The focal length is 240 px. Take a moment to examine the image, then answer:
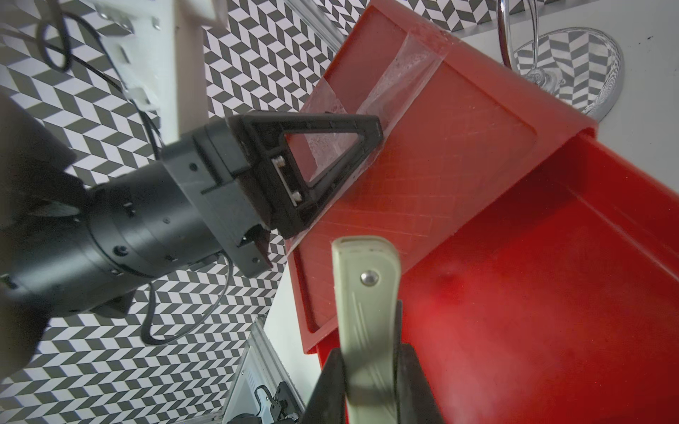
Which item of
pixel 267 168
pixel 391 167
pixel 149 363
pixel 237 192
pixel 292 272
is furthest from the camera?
pixel 149 363

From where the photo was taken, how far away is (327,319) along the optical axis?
15.4 cm

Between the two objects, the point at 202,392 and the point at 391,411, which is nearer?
the point at 391,411

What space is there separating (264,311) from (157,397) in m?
0.30

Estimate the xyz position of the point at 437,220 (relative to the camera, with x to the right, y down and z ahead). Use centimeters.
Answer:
(4.4, 0.1, 11.7)

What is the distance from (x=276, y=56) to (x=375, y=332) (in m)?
0.65

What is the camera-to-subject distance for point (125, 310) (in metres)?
0.16

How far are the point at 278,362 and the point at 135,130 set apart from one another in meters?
0.51

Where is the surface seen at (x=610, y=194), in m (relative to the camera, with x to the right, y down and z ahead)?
(0.119, -0.010, 0.108)

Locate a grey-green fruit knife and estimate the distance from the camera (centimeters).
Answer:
(363,293), 7.2 centimeters

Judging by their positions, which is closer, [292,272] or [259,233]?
[259,233]

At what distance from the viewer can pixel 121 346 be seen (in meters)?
0.52

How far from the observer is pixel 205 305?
24.14 inches

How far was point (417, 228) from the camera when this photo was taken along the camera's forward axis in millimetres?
125

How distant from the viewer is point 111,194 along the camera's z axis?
0.371 ft

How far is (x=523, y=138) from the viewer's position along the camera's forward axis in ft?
0.32

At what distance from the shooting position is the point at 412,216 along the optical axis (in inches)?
5.08

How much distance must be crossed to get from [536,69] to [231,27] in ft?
1.82
